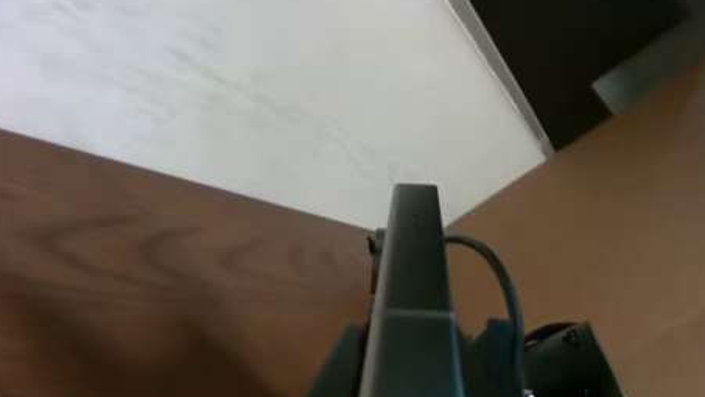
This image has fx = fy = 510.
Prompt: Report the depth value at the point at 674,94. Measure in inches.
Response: The camera is 38.4 in from the point at 674,94.

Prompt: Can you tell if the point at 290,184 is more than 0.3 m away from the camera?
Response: Yes.

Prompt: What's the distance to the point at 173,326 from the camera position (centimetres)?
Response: Roughly 47.9 cm from the viewpoint.

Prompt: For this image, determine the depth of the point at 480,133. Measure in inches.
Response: 33.5 in or so.

